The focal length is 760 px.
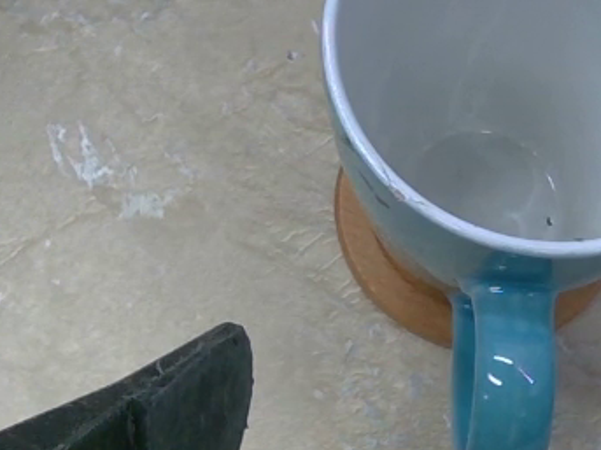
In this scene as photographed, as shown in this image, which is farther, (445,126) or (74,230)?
(74,230)

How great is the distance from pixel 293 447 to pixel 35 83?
13.8cm

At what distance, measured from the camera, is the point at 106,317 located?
23.7cm

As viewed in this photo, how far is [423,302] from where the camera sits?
22.3 cm

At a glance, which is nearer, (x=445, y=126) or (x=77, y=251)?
(x=445, y=126)

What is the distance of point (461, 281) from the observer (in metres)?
0.14

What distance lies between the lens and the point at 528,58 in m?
0.19

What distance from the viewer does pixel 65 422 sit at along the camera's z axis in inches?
4.04

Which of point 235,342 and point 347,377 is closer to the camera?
point 235,342

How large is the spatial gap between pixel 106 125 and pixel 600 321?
16.5 centimetres

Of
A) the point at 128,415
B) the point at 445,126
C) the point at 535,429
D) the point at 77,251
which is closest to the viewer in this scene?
the point at 128,415

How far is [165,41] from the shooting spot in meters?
0.26

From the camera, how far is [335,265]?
0.23 meters

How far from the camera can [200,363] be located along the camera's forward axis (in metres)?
0.13

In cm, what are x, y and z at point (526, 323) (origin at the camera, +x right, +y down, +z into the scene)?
(4.0, 1.7, 13.1)

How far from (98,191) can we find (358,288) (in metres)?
0.08

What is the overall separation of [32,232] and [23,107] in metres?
0.04

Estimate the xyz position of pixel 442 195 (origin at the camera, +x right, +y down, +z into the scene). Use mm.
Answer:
(43, -9, 227)

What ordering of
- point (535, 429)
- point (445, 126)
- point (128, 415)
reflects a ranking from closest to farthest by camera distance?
point (128, 415) → point (535, 429) → point (445, 126)

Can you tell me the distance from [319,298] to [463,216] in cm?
5.0

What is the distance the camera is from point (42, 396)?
23.2cm

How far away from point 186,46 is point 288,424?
125 millimetres

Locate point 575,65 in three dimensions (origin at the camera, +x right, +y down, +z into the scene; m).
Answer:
(0.068, -0.040, 0.182)
